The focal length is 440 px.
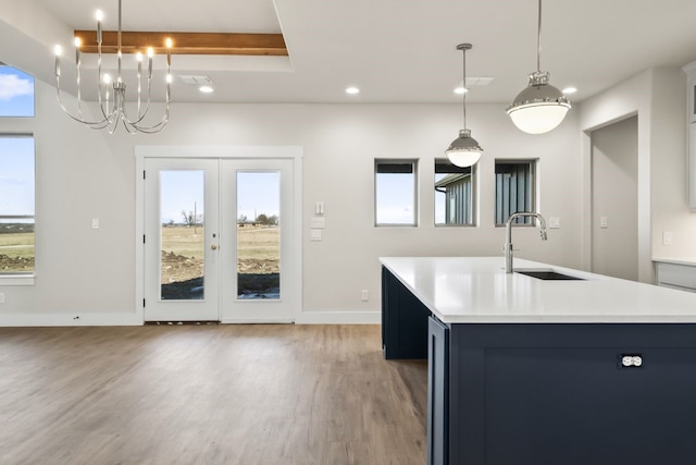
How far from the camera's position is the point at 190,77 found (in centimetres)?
424

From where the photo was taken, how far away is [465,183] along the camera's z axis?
540 centimetres

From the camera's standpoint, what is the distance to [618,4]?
285cm

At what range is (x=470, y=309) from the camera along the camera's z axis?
1.56 meters

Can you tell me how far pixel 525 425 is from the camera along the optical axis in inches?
59.8

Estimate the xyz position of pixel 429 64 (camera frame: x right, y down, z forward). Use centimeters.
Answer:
(71, -147, 391)

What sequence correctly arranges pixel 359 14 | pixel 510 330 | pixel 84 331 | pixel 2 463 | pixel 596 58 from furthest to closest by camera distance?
pixel 84 331
pixel 596 58
pixel 359 14
pixel 2 463
pixel 510 330

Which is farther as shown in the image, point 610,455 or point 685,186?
point 685,186

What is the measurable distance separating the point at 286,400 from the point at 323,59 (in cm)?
274

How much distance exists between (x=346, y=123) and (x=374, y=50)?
1.59 meters

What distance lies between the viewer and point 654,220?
3.95 meters

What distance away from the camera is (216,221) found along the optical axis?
201 inches

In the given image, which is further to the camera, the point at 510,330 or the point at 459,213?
the point at 459,213

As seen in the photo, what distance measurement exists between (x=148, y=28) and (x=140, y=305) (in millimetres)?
2947

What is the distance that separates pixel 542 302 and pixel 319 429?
142 cm

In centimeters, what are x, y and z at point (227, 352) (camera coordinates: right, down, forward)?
(-107, 107, 396)

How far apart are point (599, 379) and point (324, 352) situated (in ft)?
8.92

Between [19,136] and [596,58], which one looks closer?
[596,58]

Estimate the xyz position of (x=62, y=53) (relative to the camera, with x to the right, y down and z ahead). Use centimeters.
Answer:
(-241, -151, 376)

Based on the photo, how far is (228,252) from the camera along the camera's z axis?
16.8 feet

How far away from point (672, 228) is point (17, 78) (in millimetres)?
6908

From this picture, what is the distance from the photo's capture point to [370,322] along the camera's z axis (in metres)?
5.14

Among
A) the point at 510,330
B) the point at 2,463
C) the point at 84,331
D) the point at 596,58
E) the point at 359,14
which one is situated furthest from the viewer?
the point at 84,331
